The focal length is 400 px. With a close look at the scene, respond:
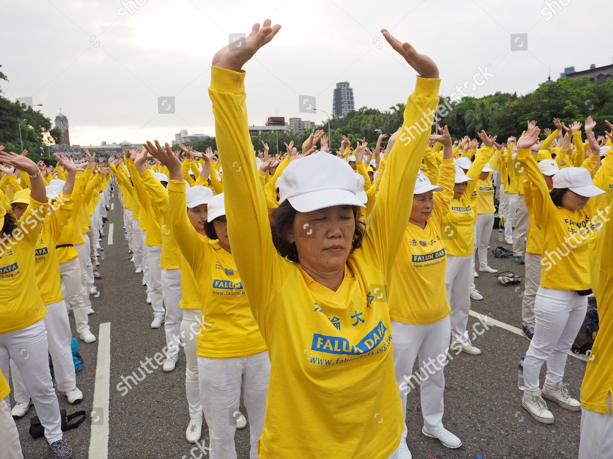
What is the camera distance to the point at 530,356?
4.07 metres

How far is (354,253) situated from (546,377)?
3.57 meters

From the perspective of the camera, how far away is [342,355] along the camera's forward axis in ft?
5.14

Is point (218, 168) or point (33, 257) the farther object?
point (218, 168)

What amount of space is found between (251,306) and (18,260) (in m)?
2.88

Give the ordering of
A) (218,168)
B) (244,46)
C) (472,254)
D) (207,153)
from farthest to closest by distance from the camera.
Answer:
(218,168) → (207,153) → (472,254) → (244,46)

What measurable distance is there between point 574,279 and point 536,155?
6304 mm

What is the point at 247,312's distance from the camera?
3.03 meters

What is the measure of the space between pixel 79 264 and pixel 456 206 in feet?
19.6

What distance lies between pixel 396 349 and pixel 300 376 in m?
2.06

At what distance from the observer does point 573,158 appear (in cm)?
827

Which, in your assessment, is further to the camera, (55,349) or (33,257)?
(55,349)

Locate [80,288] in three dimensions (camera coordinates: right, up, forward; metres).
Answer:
(-3.55, -0.92, 6.28)

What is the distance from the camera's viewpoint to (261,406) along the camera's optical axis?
304 centimetres

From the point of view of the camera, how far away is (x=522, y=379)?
14.4 feet

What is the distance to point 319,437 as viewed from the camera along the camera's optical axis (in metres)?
1.62

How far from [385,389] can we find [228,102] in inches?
54.1

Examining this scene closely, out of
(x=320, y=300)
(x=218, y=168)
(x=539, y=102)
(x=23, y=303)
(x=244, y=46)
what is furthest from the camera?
(x=539, y=102)

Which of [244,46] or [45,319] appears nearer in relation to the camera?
[244,46]

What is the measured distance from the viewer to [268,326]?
5.61 feet

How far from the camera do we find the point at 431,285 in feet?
11.2

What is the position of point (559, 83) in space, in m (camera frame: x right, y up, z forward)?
(18.90, 10.93, 29.77)

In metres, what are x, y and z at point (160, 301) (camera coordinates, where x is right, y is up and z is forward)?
(-2.53, -1.25, 6.94)
